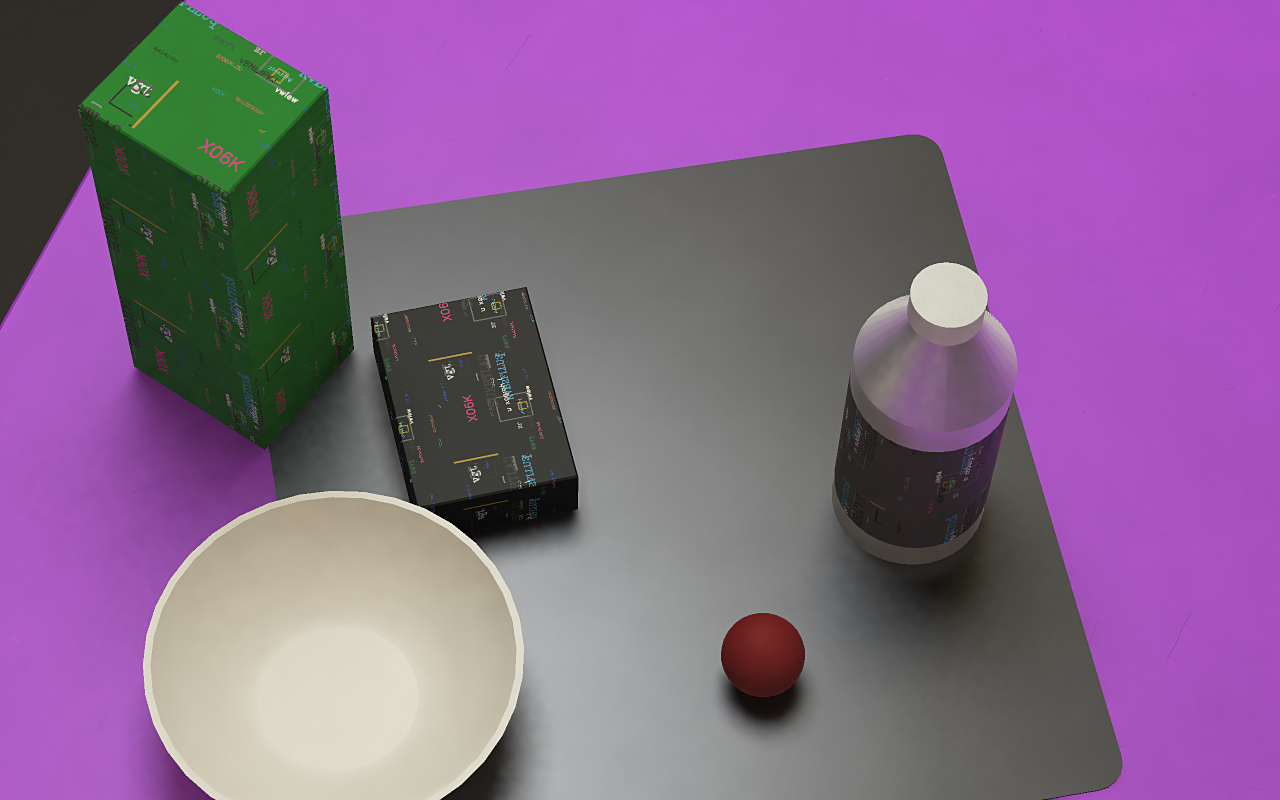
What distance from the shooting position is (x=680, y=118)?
1.448 meters

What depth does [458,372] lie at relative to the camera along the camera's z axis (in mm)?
1338

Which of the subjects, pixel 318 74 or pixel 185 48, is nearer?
pixel 185 48

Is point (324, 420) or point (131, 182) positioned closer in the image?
point (131, 182)

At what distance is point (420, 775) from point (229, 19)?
406mm

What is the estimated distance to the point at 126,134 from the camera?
1.198 metres

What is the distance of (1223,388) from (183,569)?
462 millimetres

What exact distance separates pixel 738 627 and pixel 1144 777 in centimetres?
17.8

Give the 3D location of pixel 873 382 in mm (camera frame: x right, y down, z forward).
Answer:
(93, -7, 1238)

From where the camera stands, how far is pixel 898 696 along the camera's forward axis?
1.298 m

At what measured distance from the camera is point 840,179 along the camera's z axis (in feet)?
4.696

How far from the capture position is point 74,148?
8.371 ft

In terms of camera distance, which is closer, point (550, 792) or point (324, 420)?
point (550, 792)

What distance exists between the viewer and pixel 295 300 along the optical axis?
1293mm

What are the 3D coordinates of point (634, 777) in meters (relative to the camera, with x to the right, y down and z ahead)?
(-0.002, 0.154, 1.276)

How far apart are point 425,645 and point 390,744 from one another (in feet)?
0.152

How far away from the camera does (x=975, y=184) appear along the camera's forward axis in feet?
4.701
